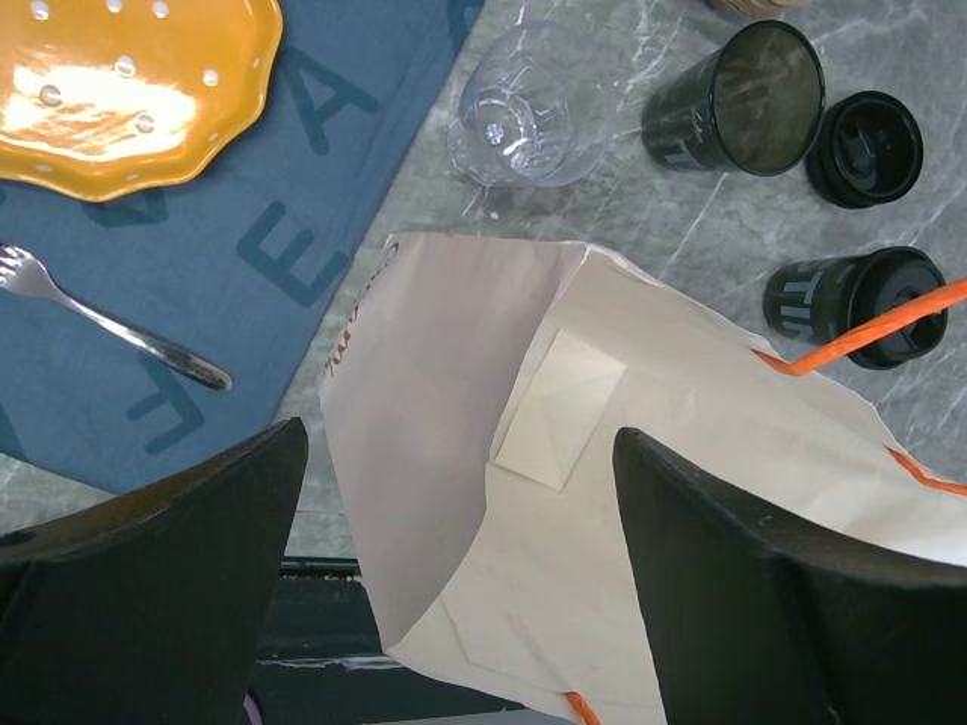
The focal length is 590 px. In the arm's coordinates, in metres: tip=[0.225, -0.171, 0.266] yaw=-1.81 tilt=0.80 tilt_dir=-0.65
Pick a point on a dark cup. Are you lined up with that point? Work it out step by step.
Dark cup: pixel (744, 112)
Where the gripper would land if lowered vertically: (327, 332)
Gap right in the picture ≈ 0.286 m
Gap up in the picture ≈ 0.153 m
Picture right, in the arm's axes = (cos(yaw), sin(yaw)) = (cos(-1.81), sin(-1.81)) = (-0.237, -0.972)
Picture up, in the arm's axes = (-sin(yaw), cos(yaw)) = (0.972, -0.237)
Move = gap right × picture right + gap up × picture up = 0.286 × (-0.237, -0.972) + 0.153 × (0.972, -0.237) = (0.081, -0.314) m
Target = tip + move = (0.225, -0.171) + (0.081, -0.314) = (0.306, -0.485) m
Distance to move = √(0.081² + (-0.314)²) = 0.324 m
Lined up (within 0.02 m)? 0.324 ≥ 0.02, so no
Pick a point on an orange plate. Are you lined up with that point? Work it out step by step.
Orange plate: pixel (126, 91)
Where the gripper would land if lowered vertically: (327, 332)
Gap right in the picture ≈ -0.103 m
Gap up in the picture ≈ 0.135 m
Picture right, in the arm's axes = (cos(yaw), sin(yaw)) = (cos(-1.81), sin(-1.81)) = (-0.237, -0.972)
Picture up, in the arm's axes = (-sin(yaw), cos(yaw)) = (0.972, -0.237)
Move = gap right × picture right + gap up × picture up = -0.103 × (-0.237, -0.972) + 0.135 × (0.972, -0.237) = (0.156, 0.068) m
Target = tip + move = (0.225, -0.171) + (0.156, 0.068) = (0.381, -0.103) m
Distance to move = √(0.156² + 0.068²) = 0.170 m
Lined up (within 0.02 m)? 0.170 ≥ 0.02, so no
